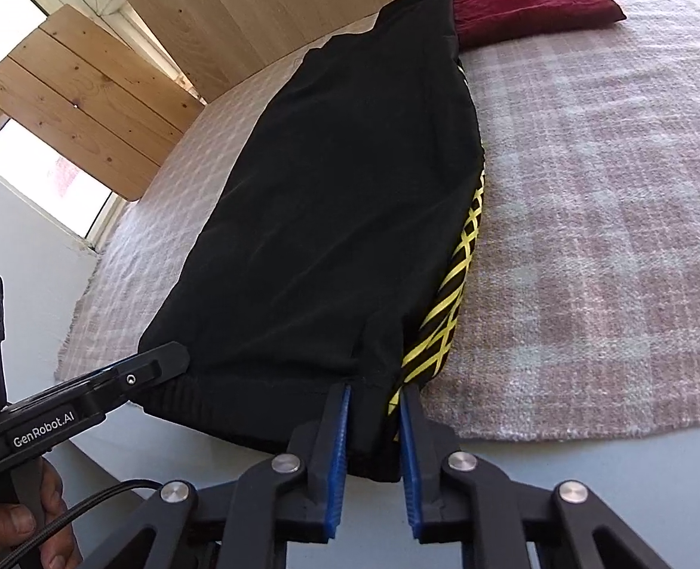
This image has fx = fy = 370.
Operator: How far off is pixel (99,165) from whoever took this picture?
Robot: 51.8 centimeters
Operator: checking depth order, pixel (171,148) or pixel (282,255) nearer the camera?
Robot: Pixel (282,255)
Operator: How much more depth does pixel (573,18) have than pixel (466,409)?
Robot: 7.3 centimeters
